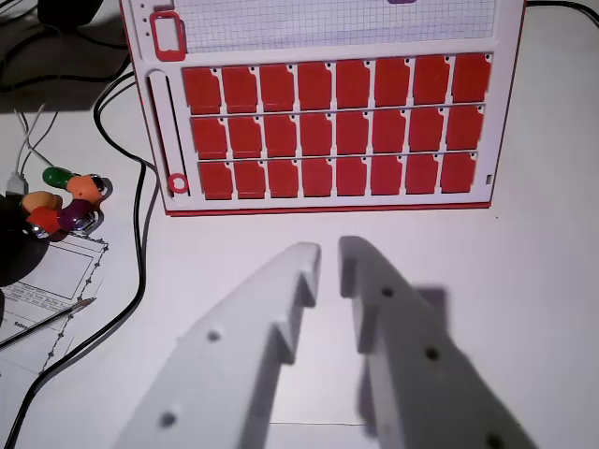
The scene depth at the white board at pixel [502, 109] is 10.6 in.
The distance from the white board at pixel [502, 109] to the spot at [3, 184] is 19.7 in.
The printed sheet at pixel [47, 281] lies at roughly 12.1 in from the camera.
The distance between the camera and the spot at [3, 184] comes out to 13.8 in.
The scene depth at the spot at [119, 426] is 9.9 in.
